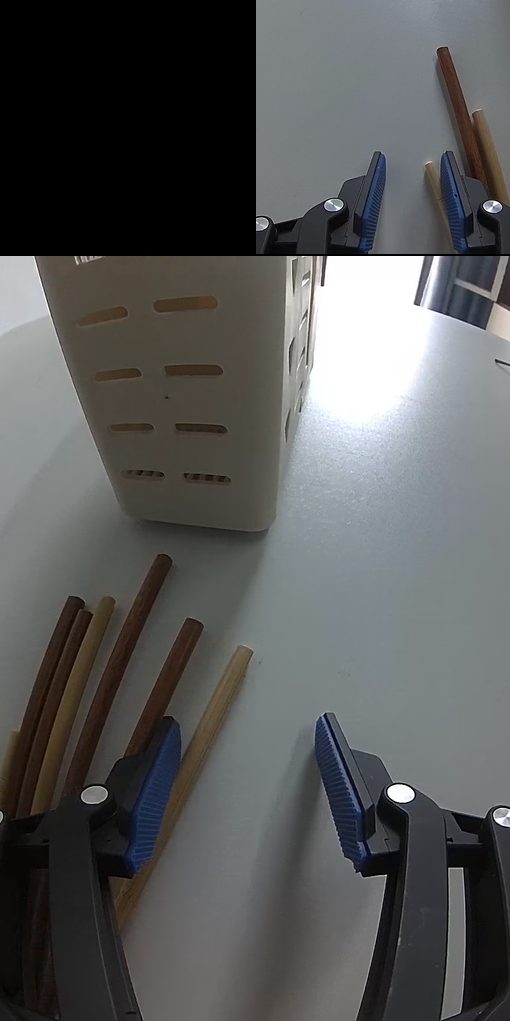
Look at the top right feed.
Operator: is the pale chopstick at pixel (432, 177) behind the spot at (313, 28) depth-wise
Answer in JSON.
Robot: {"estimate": false}
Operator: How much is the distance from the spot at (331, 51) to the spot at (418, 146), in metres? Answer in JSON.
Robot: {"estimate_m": 0.083}
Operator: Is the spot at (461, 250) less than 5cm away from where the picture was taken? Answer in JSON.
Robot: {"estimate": false}
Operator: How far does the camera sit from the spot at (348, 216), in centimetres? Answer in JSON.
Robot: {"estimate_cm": 8.4}
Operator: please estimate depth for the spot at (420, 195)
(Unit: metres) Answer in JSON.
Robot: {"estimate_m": 0.123}
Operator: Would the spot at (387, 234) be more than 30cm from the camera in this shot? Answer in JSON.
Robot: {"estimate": false}
